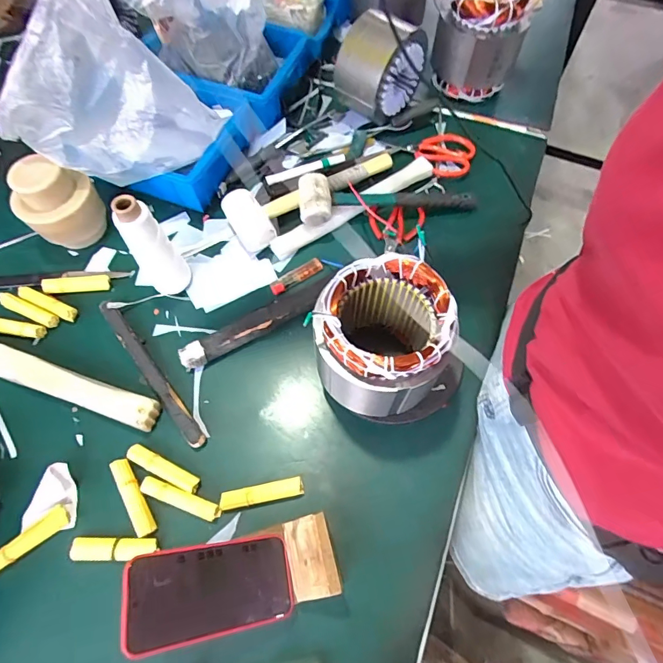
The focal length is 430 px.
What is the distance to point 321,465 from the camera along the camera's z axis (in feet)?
1.783

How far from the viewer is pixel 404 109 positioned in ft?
2.566

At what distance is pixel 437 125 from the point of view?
2.627ft

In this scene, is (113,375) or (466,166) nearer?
(113,375)

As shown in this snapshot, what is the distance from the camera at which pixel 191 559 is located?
16.89 inches

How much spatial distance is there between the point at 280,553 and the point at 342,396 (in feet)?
0.609

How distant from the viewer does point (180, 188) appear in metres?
0.675

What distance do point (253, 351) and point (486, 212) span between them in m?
0.444

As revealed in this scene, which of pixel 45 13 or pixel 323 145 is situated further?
pixel 323 145

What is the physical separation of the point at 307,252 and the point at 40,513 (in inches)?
19.15

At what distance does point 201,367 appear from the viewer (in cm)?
59.4

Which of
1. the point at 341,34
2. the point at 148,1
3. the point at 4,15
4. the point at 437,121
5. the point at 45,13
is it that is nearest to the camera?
the point at 45,13

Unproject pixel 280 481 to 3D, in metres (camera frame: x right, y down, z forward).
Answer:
(-0.062, 0.184, 0.526)

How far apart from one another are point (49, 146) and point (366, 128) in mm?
507

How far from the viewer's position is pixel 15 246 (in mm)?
672

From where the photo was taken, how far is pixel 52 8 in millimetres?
475

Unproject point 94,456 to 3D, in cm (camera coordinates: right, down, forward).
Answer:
(-30.5, 16.1, 55.2)

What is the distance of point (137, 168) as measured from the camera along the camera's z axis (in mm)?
618

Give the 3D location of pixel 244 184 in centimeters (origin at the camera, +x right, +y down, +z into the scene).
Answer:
(-15.0, -25.3, 74.0)

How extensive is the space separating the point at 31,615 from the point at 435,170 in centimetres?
81.3

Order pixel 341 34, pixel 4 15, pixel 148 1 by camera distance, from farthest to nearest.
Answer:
pixel 4 15, pixel 341 34, pixel 148 1

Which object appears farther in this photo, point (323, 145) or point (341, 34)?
point (341, 34)

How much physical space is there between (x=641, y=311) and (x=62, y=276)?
2.355ft
